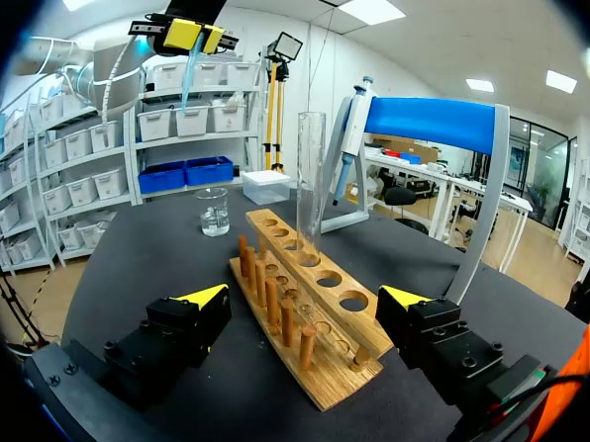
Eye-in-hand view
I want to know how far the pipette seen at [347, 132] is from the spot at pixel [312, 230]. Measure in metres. Roughly 0.209 metres in a straight line.
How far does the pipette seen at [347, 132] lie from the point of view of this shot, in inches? Depth: 11.8 inches.
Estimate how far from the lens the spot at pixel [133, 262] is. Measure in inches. That's 11.3 inches.
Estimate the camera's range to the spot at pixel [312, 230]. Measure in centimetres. About 16.9 centimetres from the camera.
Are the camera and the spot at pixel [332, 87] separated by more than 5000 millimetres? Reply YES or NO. NO.
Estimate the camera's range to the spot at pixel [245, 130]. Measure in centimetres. It's 203.5 centimetres away.
